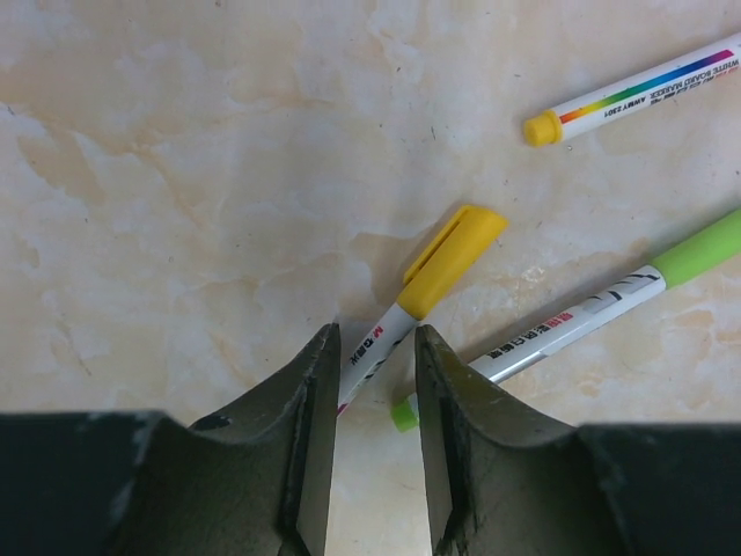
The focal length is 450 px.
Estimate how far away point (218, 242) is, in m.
0.145
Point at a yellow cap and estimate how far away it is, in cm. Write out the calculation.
Location: (475, 226)
Edge pixels: (402, 307), (489, 210)
Span in pixels = sqrt((489 - 402)**2 + (307 - 210)**2) = 130 px
True span ~ 4.2 cm
Depth = focal length * true span / span in pixels = 450 * 4.2 / 130 = 14.5 cm
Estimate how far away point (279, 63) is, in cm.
13.7
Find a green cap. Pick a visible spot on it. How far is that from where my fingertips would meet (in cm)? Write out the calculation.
Where the fingertips would meet: at (379, 337), depth ~ 14.9 cm
Green cap: at (716, 243), depth ~ 14.5 cm
Ahead = object depth - fingertip depth = 14.5 - 14.9 = -0.4 cm
Right of the fingertips ~ 10.9 cm
Down from the fingertips ~ -3.0 cm
Total distance = sqrt(ahead**2 + right**2 + down**2) = sqrt((-0.4)**2 + 10.9**2 + (-3.0)**2) = 11.3 cm
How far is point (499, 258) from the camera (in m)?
0.152
